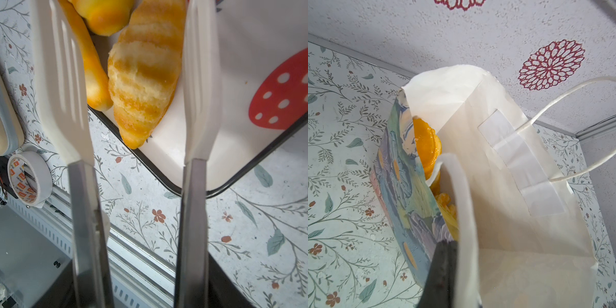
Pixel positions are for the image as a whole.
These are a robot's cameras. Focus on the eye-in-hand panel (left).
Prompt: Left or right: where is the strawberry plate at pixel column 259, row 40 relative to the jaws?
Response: Right.

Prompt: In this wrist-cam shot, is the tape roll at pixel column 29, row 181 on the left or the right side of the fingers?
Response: Left.

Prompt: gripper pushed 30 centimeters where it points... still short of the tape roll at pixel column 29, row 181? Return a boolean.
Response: False

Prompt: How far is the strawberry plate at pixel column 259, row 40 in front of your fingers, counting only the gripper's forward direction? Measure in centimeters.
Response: 9.6 centimeters.

